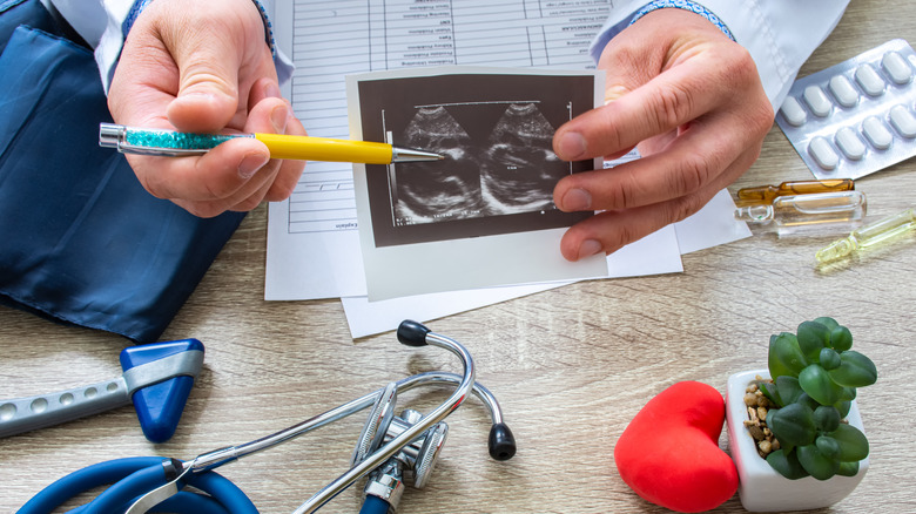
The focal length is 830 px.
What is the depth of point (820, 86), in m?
0.455
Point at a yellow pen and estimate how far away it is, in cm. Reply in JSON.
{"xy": [273, 142], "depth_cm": 34.0}
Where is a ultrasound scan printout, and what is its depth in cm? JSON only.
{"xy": [472, 177], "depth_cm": 36.7}
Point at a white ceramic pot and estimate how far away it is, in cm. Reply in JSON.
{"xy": [767, 478], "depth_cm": 32.2}
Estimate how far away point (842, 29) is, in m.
0.476
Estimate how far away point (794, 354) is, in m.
0.307
